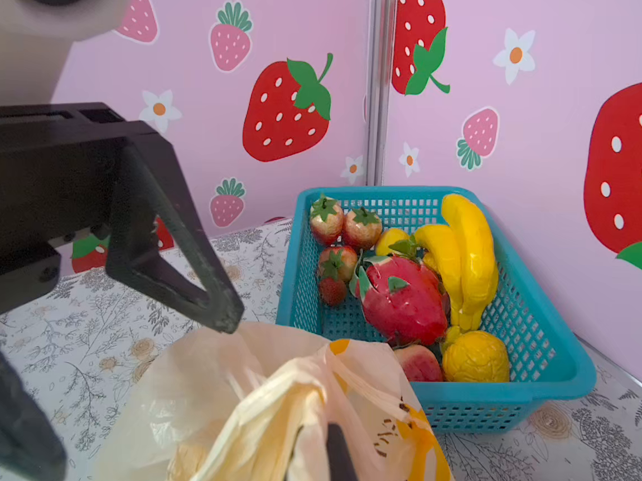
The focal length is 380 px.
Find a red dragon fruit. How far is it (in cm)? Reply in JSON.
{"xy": [395, 288], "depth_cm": 40.2}
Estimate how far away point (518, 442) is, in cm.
35.9
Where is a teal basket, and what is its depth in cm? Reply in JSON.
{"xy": [551, 370], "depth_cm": 33.0}
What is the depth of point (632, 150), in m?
0.40
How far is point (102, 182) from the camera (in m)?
0.15
